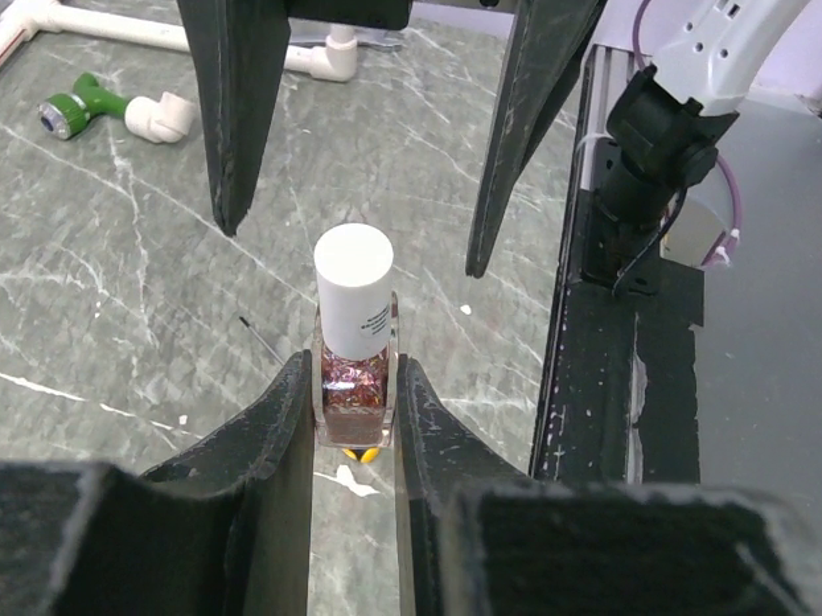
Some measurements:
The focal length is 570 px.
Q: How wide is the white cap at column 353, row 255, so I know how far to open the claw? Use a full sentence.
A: For the white cap at column 353, row 255, the width is 0.014 m.
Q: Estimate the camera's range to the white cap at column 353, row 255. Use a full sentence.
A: Seen from the camera, the white cap at column 353, row 255 lies at a depth of 0.110 m.
